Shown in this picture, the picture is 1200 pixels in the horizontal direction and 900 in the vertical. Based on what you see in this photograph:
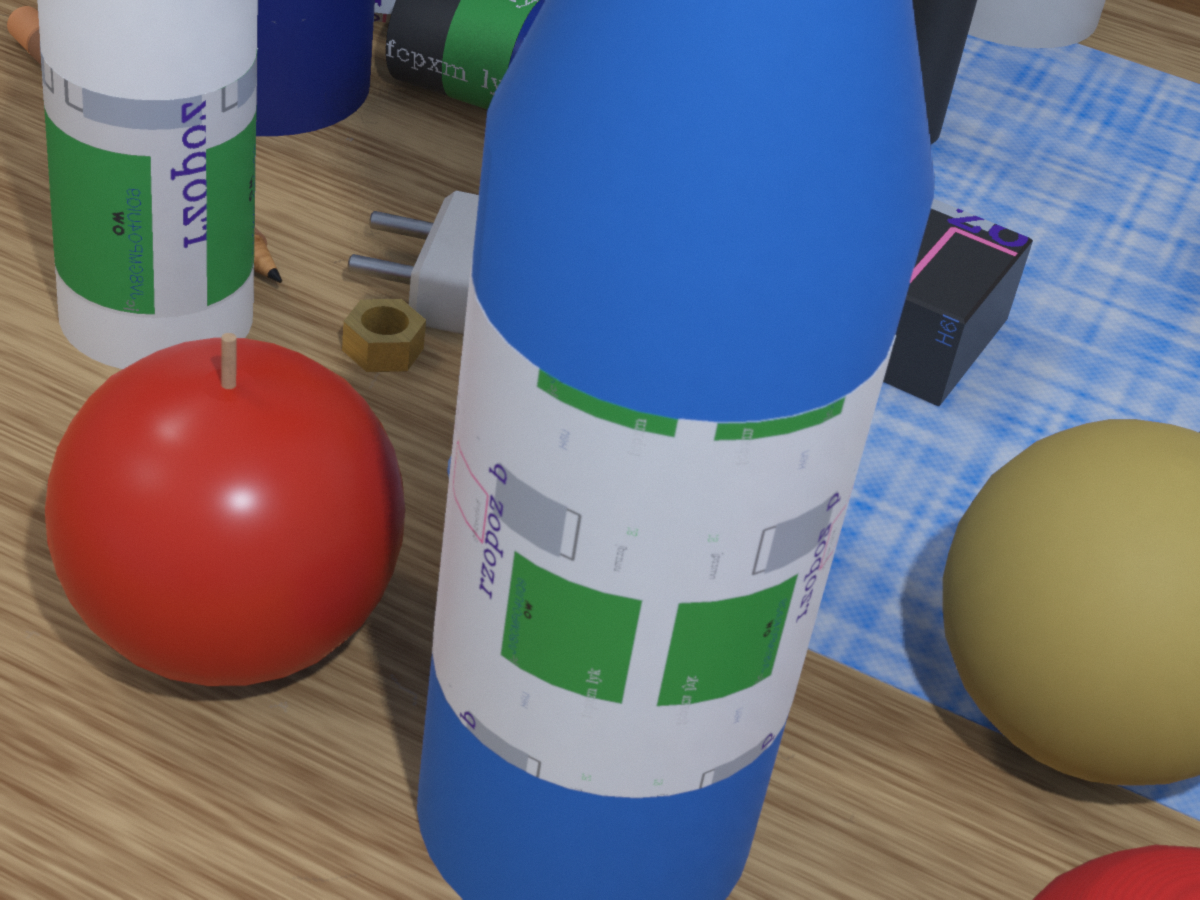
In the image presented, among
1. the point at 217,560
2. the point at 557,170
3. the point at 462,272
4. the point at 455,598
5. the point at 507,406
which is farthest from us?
the point at 462,272

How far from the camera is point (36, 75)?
0.508m

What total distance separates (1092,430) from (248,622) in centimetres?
15.2

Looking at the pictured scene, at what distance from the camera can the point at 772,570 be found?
0.272m

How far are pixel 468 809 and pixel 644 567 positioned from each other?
0.069m

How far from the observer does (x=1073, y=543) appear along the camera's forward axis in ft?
1.076

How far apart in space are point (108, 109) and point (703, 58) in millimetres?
190

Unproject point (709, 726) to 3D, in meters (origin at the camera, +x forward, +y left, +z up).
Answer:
(0.290, -0.016, -0.041)

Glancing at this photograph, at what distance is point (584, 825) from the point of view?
11.87 inches

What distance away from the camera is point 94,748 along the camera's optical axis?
1.120 ft

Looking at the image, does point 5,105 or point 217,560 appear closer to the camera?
point 217,560

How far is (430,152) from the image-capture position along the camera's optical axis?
19.83 inches

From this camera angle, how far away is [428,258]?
1.443 ft

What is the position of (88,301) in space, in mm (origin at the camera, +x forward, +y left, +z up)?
(413, 109, 32)

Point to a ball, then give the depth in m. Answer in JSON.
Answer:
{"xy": [1086, 601], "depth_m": 0.325}

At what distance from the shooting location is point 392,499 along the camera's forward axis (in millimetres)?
341

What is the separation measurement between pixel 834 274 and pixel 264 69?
283 mm

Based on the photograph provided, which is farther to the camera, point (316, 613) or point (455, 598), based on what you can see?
point (316, 613)
